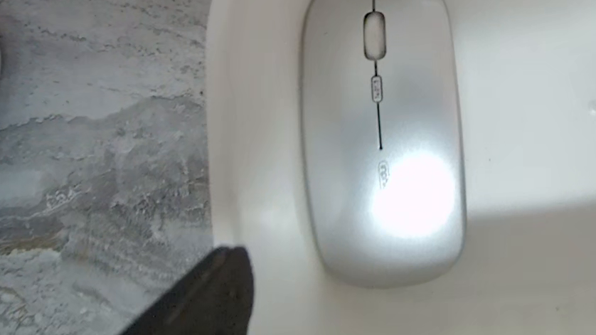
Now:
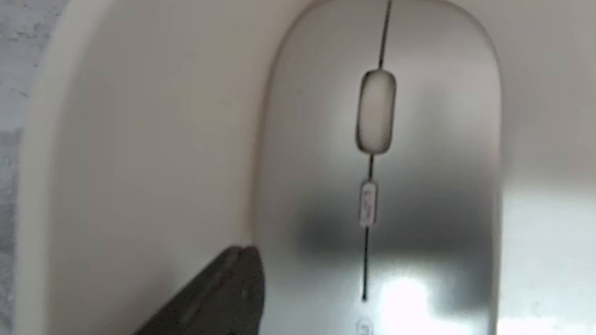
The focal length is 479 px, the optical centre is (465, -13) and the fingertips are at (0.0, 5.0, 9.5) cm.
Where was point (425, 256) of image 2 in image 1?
[416, 116]
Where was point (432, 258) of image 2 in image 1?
[420, 117]
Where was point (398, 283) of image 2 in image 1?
[401, 135]
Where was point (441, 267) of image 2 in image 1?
[427, 123]
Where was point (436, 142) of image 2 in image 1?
[413, 49]
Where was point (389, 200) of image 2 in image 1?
[390, 85]
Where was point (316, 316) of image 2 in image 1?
[351, 170]
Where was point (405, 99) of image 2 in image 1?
[391, 26]
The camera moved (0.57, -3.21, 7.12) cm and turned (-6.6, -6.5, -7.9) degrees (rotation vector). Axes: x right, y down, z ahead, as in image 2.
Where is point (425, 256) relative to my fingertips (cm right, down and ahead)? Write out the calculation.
Match in image 1: (416, 116)
Lens distortion: small
With the camera's turn undone = (416, 116) rotated by (6.6, 6.5, 7.9) degrees = (458, 54)
Shift in y = 54 - 256 = -202 px
Pixels from centre = 54 - (-13) = 67 px
Depth = (focal length × move down - pixels from centre × move ahead) / shift = (479 × (-3.21) - 67 × 7.12) / (-202) = (-1537.59 - 477.04) / (-202) = -2014.63 / (-202) = 10.0 cm
Right of the camera ≈ -0.8 cm
Down from the camera ≈ 5.2 cm
From the fingertips = (right, down, depth) - fingertips = (-0.8, 5.2, 10.0) - (0.0, 5.0, 9.5) = (-0.8, 0.2, 0.5) cm
Between the fingers? yes
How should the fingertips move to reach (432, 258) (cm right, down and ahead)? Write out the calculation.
Match in image 1: (420, 117)
Lens distortion: small
With the camera's turn undone = (420, 117) rotated by (6.6, 6.5, 7.9) degrees = (462, 55)
Shift in y = 55 - 258 = -203 px
Pixels from centre = 55 - (-13) = 68 px
Depth = (focal length × move down - pixels from centre × move ahead) / shift = (479 × (-3.21) - 68 × 7.12) / (-203) = (-1537.59 - 484.16) / (-203) = -2021.75 / (-203) = 10.0 cm
Right of the camera ≈ -0.7 cm
Down from the camera ≈ 5.3 cm
From the fingertips = (right, down, depth) - fingertips = (-0.7, 5.3, 10.0) - (0.0, 5.0, 9.5) = (-0.7, 0.3, 0.5) cm
Between the fingers? yes
